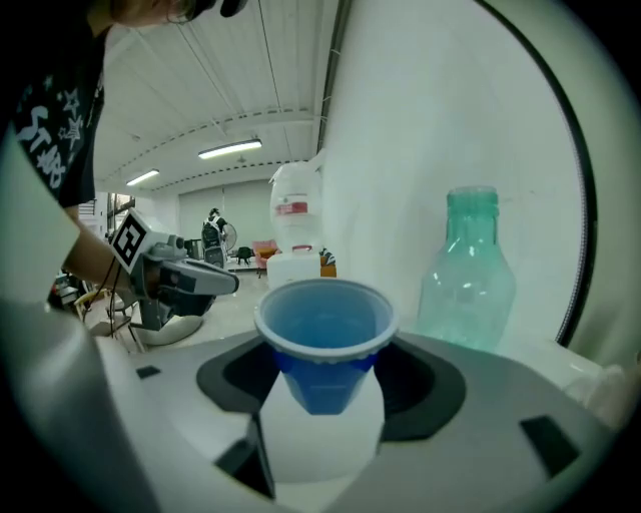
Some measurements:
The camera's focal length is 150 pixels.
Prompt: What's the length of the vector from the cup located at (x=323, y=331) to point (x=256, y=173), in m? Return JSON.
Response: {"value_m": 4.58}

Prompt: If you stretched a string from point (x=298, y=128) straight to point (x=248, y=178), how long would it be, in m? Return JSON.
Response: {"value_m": 2.10}

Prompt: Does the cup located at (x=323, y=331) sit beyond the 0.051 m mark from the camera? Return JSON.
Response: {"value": true}

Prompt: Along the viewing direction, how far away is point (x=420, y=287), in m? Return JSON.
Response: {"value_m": 0.40}

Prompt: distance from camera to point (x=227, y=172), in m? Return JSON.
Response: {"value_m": 3.51}

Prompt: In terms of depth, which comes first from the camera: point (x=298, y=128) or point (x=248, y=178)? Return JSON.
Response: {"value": "point (x=298, y=128)"}

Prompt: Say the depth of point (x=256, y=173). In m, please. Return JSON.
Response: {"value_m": 3.63}

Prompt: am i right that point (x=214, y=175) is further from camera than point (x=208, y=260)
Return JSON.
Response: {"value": true}

